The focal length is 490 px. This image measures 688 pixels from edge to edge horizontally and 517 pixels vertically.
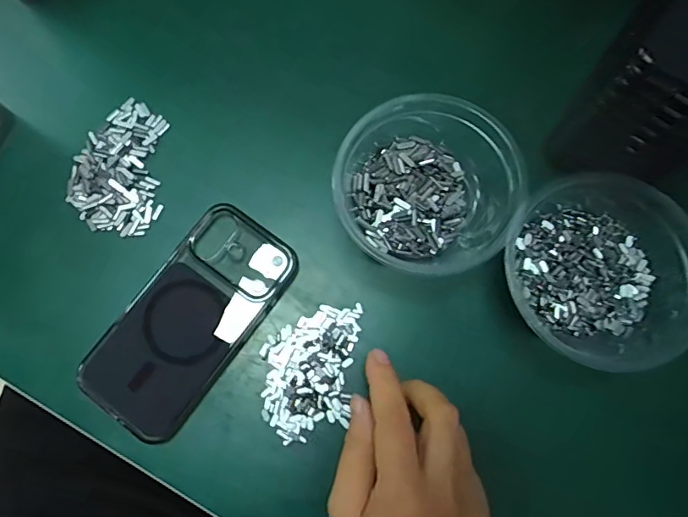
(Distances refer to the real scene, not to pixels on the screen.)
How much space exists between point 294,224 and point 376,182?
9.1 centimetres

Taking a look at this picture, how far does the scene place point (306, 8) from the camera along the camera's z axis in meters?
0.43

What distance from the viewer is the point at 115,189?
330mm

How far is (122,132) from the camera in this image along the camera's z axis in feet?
1.12

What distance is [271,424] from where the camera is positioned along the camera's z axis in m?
0.30

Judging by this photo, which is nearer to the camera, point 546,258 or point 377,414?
point 377,414

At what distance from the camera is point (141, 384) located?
0.30 m

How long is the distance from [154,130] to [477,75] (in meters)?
0.25

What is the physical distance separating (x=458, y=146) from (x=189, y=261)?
195 mm

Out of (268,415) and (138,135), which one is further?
(138,135)

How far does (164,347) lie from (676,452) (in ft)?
0.91

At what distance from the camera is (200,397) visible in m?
0.31

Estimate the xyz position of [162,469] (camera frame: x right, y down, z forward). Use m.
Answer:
(-0.115, 0.134, 0.301)

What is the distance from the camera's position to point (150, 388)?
29.6 cm

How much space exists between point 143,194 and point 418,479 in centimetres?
25.2

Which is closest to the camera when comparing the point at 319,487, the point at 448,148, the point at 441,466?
the point at 441,466

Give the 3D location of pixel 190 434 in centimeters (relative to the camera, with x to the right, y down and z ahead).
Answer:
(-9.8, 11.3, 30.5)

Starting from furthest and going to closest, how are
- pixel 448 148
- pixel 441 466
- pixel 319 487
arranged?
pixel 448 148
pixel 319 487
pixel 441 466

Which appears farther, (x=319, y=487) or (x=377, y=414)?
(x=319, y=487)

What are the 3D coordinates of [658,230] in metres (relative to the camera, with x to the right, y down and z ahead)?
(0.187, -0.016, 0.304)

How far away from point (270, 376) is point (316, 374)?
3.0 cm

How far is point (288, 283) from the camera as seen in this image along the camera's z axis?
32.4cm

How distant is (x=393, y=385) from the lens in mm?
267
